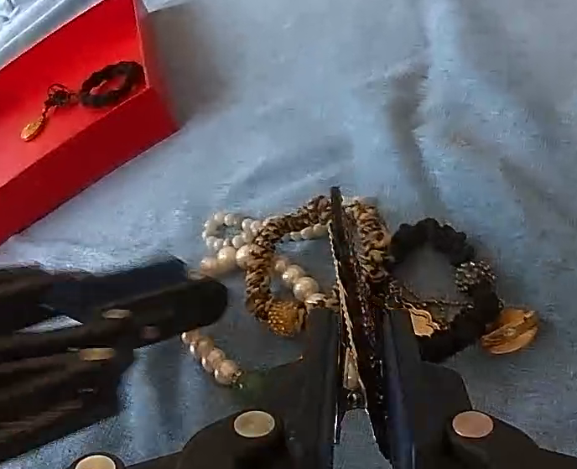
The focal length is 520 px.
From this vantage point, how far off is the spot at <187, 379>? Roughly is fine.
About 20 centimeters.
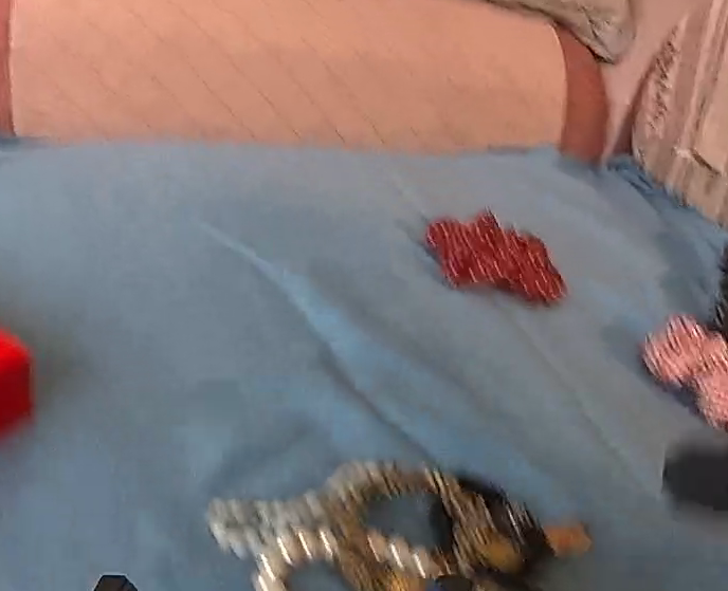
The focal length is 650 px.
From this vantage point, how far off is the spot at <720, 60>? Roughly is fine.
About 69 centimeters.
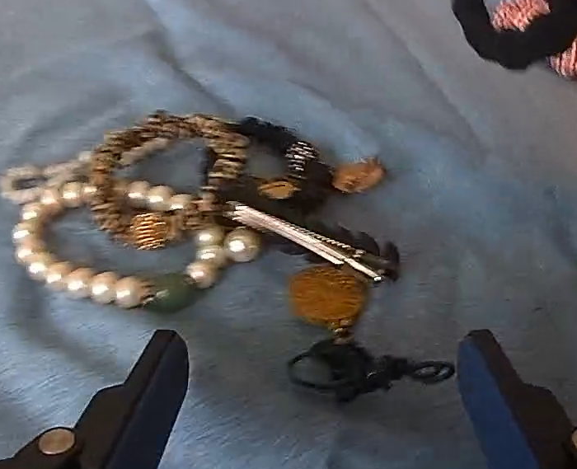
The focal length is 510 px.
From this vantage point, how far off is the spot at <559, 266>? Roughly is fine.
About 18 centimeters.
